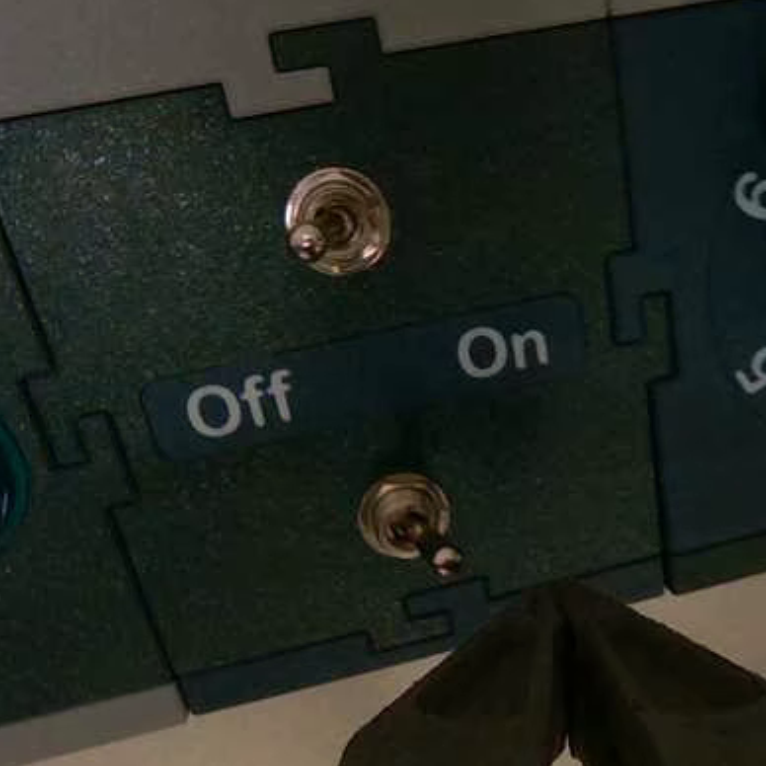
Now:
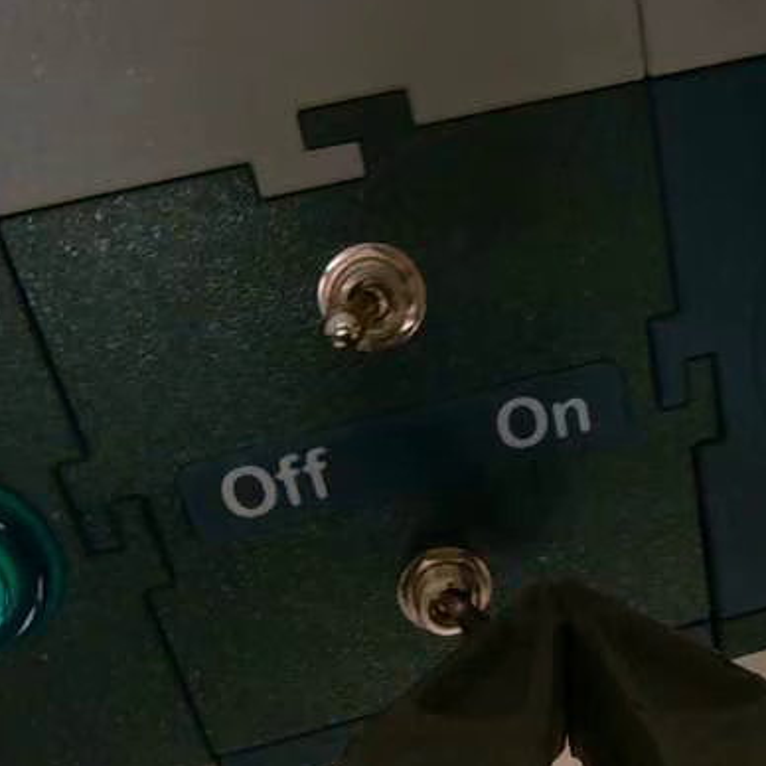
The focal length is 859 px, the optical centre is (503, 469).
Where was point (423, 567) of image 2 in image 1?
[383, 492]
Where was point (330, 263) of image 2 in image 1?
[297, 185]
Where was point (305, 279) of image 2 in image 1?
[272, 200]
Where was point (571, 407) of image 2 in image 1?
[530, 339]
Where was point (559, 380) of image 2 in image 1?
[519, 311]
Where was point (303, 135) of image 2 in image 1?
[273, 57]
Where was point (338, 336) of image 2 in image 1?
[303, 248]
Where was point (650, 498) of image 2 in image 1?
[605, 432]
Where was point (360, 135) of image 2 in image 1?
[329, 60]
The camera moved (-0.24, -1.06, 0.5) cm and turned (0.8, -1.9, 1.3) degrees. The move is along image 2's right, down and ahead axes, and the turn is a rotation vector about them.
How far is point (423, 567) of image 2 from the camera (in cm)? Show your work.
Match in image 1: (383, 492)
Lens distortion: small
With the camera's turn undone = (383, 492) rotated by (-0.8, 1.9, -1.3) degrees = (413, 506)
Parallax in y = 506 − 567 = -61 px
Pixels from centre = 506 − 469 = 37 px
Depth = (focal length × move down − pixels from centre × move ahead) ÷ parallax = (859 × (-1.06) − 37 × 0.5) ÷ (-61) = (-910.54 − 18.5) ÷ (-61) = -929.04 ÷ (-61) = 15.2 cm
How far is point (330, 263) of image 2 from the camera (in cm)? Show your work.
Match in image 1: (297, 185)
Lens distortion: small
With the camera's turn undone = (297, 185) rotated by (-0.8, 1.9, -1.3) degrees = (322, 205)
Parallax in y = 205 − 263 = -58 px
Pixels from centre = 205 − 469 = -264 px
Depth = (focal length × move down − pixels from centre × move ahead) ÷ parallax = (859 × (-1.06) − (-264) × 0.5) ÷ (-58) = (-910.54 − (-132)) ÷ (-58) = -778.54 ÷ (-58) = 13.4 cm
